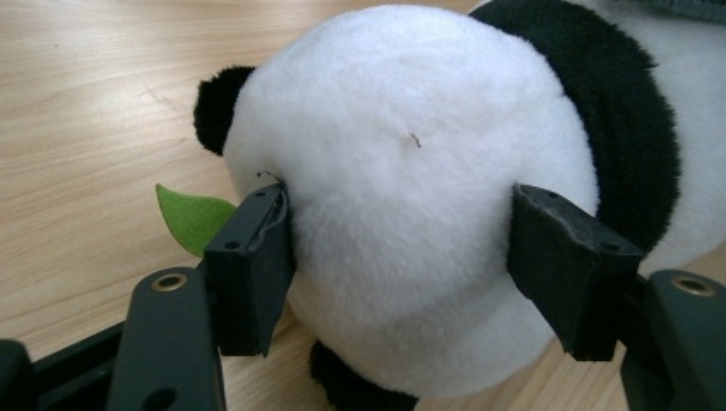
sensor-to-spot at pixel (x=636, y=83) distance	11.6 cm
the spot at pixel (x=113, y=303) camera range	14.1 cm
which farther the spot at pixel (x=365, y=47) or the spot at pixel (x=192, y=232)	the spot at pixel (x=192, y=232)
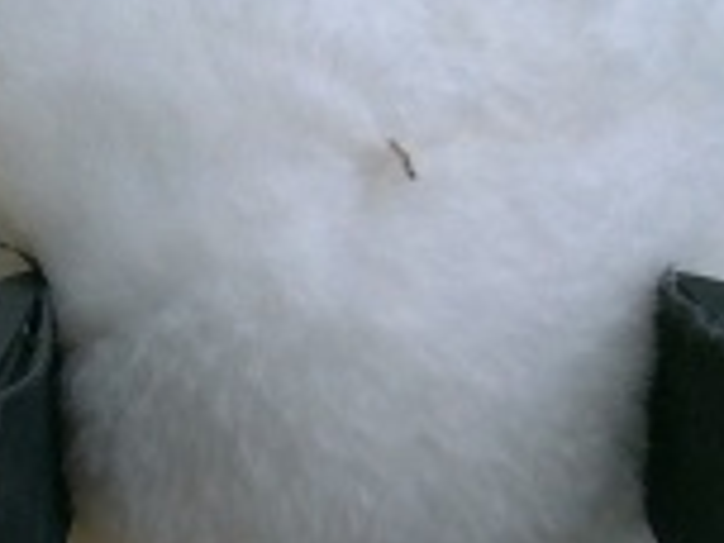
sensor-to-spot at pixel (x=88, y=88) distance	10.2 cm
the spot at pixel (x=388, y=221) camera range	10.0 cm
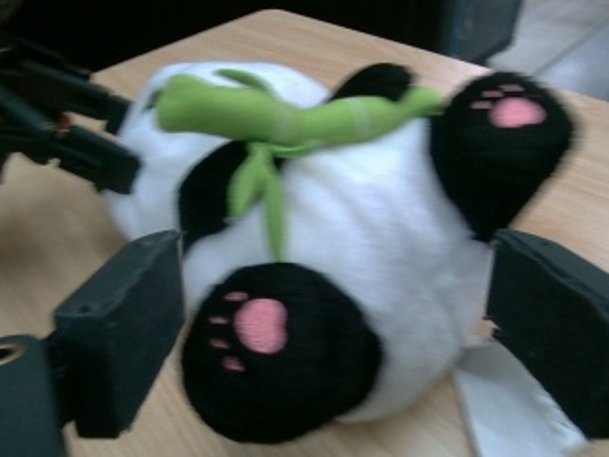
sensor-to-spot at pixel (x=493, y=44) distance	172.8 cm
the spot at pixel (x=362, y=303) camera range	13.5 cm
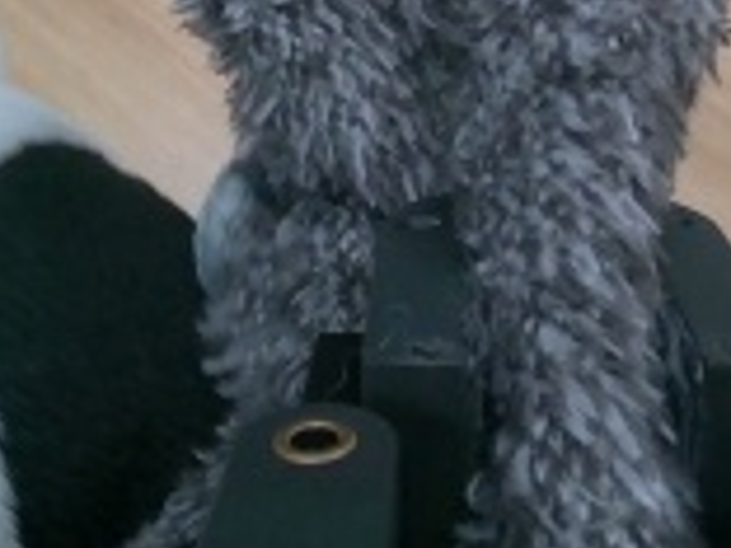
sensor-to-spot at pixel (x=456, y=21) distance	10.4 cm
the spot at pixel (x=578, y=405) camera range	7.7 cm
